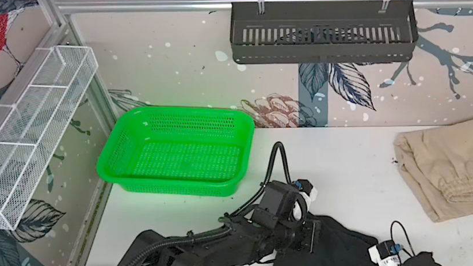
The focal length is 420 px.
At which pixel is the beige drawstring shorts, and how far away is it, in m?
(454, 168), 1.077 m
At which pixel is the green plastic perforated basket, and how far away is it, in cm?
(170, 151), 119.0 cm
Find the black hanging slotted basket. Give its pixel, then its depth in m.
(285, 31), 1.074 m
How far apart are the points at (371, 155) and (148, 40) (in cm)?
65.7
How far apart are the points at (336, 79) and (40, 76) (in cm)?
69.8
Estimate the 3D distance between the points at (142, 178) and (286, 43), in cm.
52.5
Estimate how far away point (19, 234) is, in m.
0.855
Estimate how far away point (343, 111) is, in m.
1.223
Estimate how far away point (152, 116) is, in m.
1.169
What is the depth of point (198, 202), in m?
1.081
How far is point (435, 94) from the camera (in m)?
1.188
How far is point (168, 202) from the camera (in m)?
1.073
